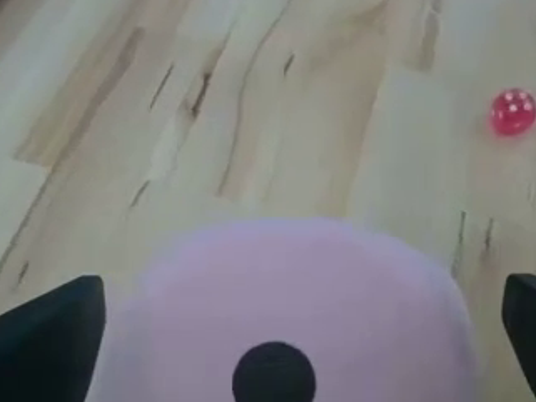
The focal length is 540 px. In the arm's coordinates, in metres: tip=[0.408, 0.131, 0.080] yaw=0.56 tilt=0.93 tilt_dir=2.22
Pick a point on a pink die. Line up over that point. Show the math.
Pink die: at (286, 374)
Spot straight below the gripper: (313, 309)
Error right in the image ≈ -0.006 m
Error up in the image ≈ -0.014 m
Image right, in the arm's axes = (cos(yaw), sin(yaw)) = (cos(0.56), sin(0.56)) = (0.847, 0.531)
Image up, in the arm's axes = (-sin(yaw), cos(yaw)) = (-0.531, 0.847)
Move = error right · image right + error up · image up = -0.006 · (0.847, 0.531) + (-0.014) · (-0.531, 0.847) = (0.002, -0.015) m
New position = tip + move = (0.408, 0.131) + (0.002, -0.015) = (0.410, 0.116) m
Length of the move = √(0.002² + (-0.015)²) = 0.015 m
Lined up to begin with (within 0.02 m)? 0.015 < 0.02, so yes
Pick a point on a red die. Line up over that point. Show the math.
Red die: at (513, 114)
Spot straight below the gripper: (313, 309)
Error right in the image ≈ 0.084 m
Error up in the image ≈ 0.106 m
Image right, in the arm's axes = (cos(yaw), sin(yaw)) = (cos(0.56), sin(0.56)) = (0.847, 0.531)
Image up, in the arm's axes = (-sin(yaw), cos(yaw)) = (-0.531, 0.847)
Move = error right · image right + error up · image up = 0.084 · (0.847, 0.531) + 0.106 · (-0.531, 0.847) = (0.015, 0.134) m
New position = tip + move = (0.408, 0.131) + (0.015, 0.134) = (0.423, 0.265) m
Length of the move = √(0.015² + 0.134²) = 0.135 m
Lined up to begin with (within 0.02 m)? 0.135 ≥ 0.02, so no
